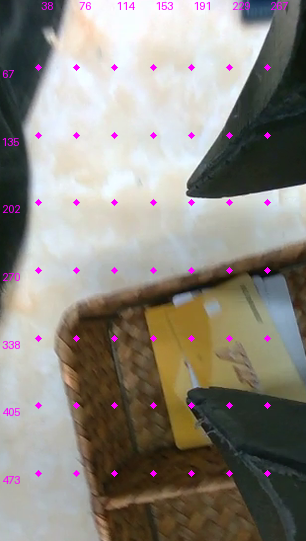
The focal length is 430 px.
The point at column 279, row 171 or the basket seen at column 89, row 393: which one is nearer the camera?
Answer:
Pretty sure it's the point at column 279, row 171.
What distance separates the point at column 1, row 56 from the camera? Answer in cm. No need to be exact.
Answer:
It's roughly 32 cm from the lens.
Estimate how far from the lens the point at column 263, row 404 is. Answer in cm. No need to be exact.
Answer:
Approximately 13 cm.
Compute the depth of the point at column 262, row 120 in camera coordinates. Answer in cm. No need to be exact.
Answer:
I'd say 9 cm.
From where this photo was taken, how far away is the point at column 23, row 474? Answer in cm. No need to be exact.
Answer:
Maybe 29 cm.
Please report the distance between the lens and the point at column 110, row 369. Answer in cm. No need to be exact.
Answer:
About 26 cm.
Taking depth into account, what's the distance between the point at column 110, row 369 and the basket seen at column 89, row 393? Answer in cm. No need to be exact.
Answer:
approx 5 cm
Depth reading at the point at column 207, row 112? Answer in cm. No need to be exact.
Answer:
Approximately 29 cm.
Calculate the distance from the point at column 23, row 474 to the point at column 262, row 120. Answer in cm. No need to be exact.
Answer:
Best guess: 29 cm.
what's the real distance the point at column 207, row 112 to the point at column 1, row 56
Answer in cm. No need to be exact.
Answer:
Somewhere around 16 cm.
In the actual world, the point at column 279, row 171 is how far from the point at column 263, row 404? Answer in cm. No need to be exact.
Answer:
They're about 7 cm apart.
